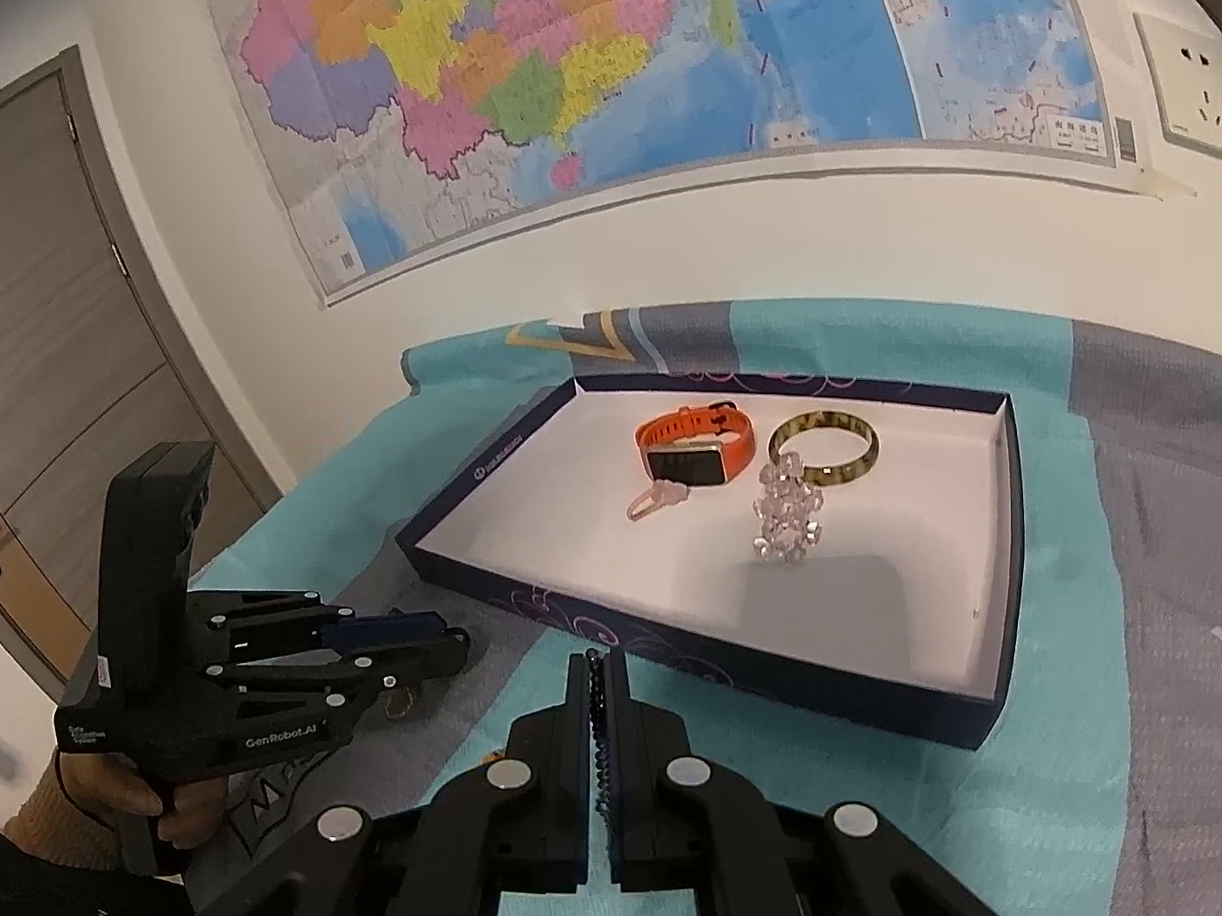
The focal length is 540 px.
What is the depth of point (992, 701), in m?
0.12
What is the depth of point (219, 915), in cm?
4.2
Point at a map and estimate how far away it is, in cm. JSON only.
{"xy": [429, 87], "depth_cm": 35.5}
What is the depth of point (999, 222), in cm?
21.9
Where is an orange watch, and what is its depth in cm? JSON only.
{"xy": [673, 454], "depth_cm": 27.9}
